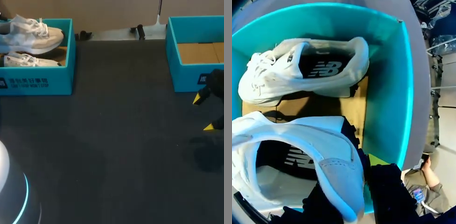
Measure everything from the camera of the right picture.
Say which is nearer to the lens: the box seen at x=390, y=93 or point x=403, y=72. Point x=403, y=72.
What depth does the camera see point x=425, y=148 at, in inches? 26.7 inches.
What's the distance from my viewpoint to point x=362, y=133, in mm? 231 millimeters.
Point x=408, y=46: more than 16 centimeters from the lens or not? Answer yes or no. No.
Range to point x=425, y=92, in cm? 25.7 centimeters.
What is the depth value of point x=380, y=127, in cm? 15.5 centimeters.
